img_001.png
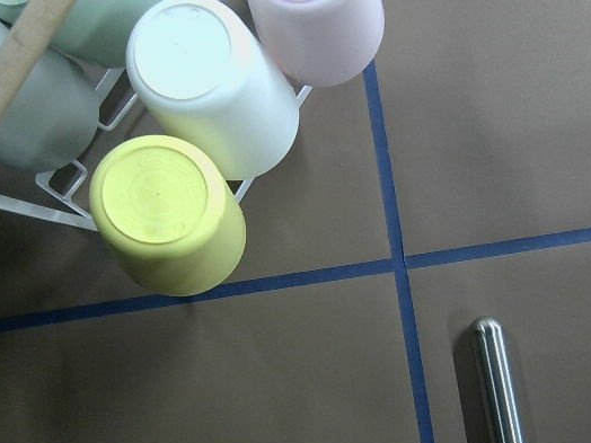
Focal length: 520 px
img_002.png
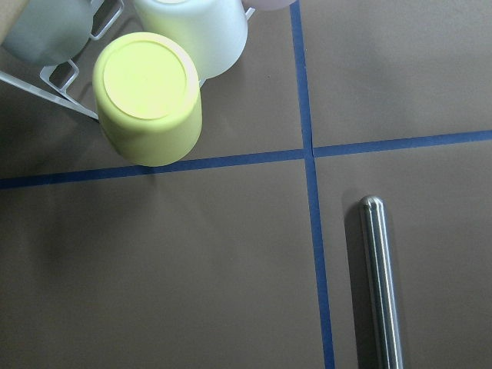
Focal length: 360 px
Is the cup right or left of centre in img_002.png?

left

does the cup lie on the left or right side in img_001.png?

left

